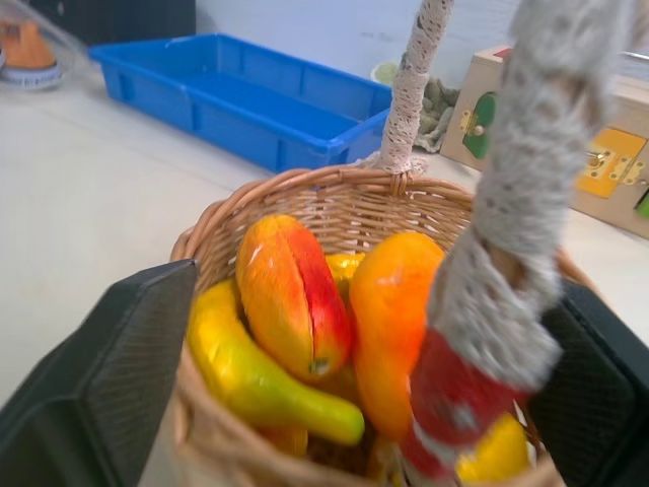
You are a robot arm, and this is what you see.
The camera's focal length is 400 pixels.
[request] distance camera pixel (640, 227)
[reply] 468 mm or so.
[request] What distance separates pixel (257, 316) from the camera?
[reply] Maybe 185 mm.
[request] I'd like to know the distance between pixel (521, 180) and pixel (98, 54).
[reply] That's roughly 562 mm.
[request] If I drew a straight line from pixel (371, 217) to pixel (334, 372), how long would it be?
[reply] My estimate is 123 mm.
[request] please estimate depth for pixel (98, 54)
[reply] That's 484 mm.
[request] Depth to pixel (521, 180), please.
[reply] The camera is 63 mm from pixel (521, 180).
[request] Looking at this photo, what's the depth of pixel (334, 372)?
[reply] I'd estimate 178 mm.
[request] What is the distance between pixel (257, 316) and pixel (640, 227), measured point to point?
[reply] Looks like 501 mm.
